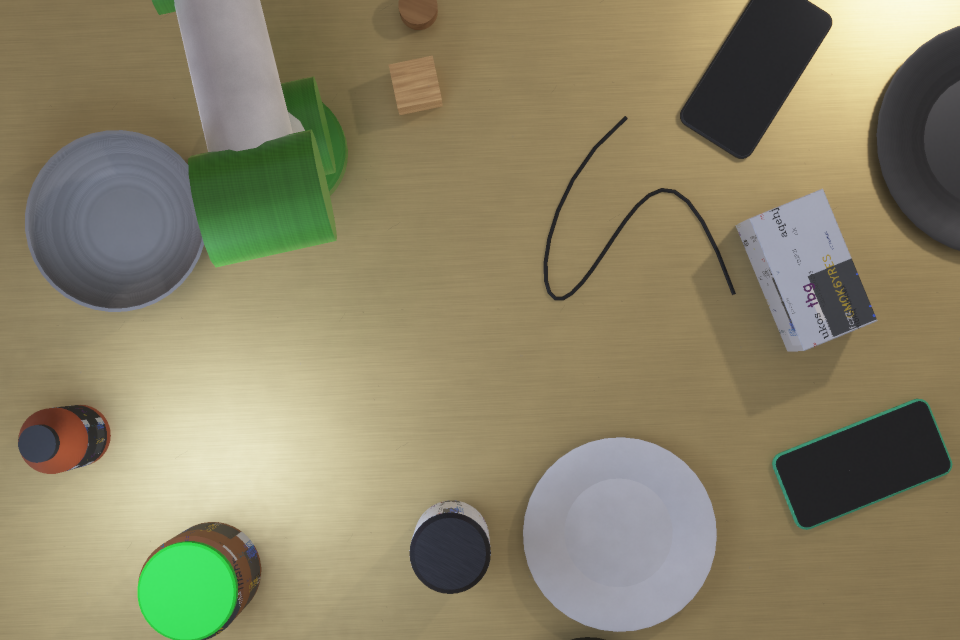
In this image, the depth of the plate @ (619, 534) is roughly 145 cm.
From the lens, the phone @ (862, 464) is about 145 cm away.
The vector from the bottle @ (63, 438) to the plate @ (619, 534) has a length of 48 cm.
The distance from the camera to the bottle @ (63, 438) comes out to 133 cm.
The range from the camera to the surface at (864, 323) is 139 cm.
The surface at (677, 321) appears at a camera distance of 146 cm.
The distance separating the surface at (1, 145) and the phone @ (862, 464) is roughly 81 cm.
Judging by eye, the surface at (931, 170) is 146 cm from the camera.
